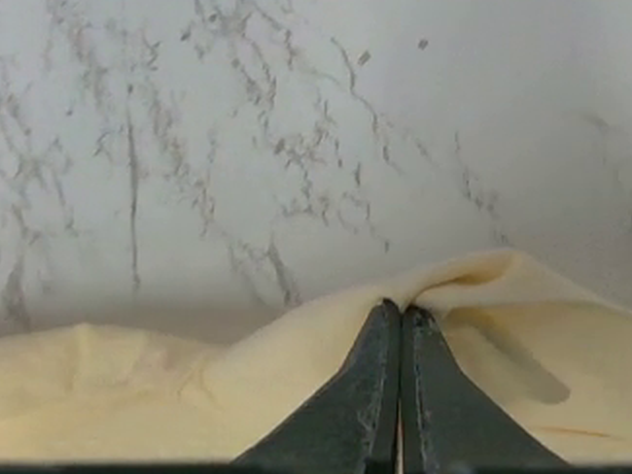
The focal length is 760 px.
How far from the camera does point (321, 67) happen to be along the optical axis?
13.53 inches

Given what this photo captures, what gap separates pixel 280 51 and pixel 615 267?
0.580 ft

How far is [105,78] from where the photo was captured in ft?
1.28

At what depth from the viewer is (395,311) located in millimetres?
145

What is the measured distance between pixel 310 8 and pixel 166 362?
0.558 ft

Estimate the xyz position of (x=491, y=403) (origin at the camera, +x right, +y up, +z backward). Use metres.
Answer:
(0.022, -0.021, -0.095)

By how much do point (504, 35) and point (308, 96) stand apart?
92mm

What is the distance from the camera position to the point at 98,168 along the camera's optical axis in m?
0.39

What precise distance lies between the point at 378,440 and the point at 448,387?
1.9cm

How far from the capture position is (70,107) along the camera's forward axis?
397 millimetres

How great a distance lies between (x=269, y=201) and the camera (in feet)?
1.15

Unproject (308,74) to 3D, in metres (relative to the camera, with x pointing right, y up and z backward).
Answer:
(-0.003, 0.074, -0.346)

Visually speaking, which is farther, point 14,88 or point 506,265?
point 14,88

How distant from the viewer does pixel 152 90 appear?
37.8 centimetres

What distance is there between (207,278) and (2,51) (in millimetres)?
169

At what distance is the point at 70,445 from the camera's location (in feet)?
1.17

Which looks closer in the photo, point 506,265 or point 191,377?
point 506,265

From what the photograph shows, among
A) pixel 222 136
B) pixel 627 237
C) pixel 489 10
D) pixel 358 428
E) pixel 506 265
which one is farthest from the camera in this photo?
pixel 222 136

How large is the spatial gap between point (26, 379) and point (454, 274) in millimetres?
256

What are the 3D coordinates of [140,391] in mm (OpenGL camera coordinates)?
(-75, -67, -345)

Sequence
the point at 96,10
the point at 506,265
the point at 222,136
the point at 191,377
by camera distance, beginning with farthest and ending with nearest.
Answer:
the point at 96,10 → the point at 222,136 → the point at 191,377 → the point at 506,265

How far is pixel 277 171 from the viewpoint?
35.1 centimetres

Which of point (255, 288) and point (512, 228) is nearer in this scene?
point (512, 228)
